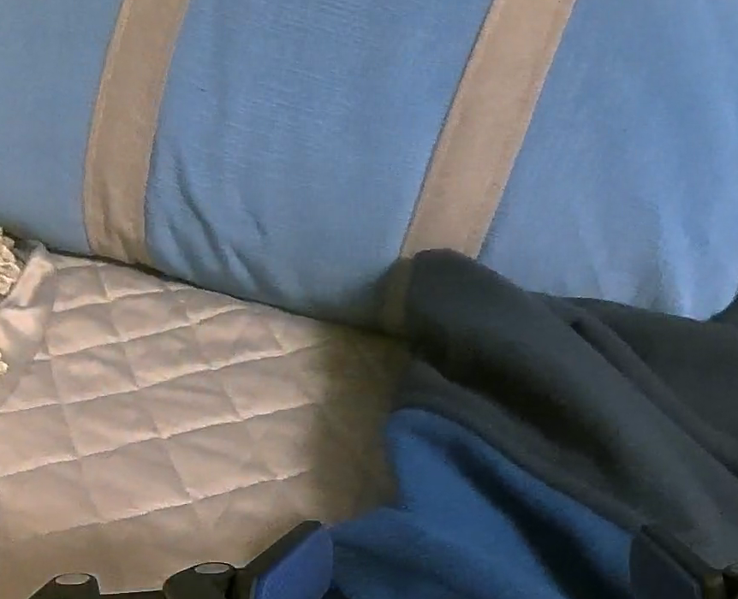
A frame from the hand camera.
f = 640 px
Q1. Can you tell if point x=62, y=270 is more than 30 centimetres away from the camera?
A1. Yes

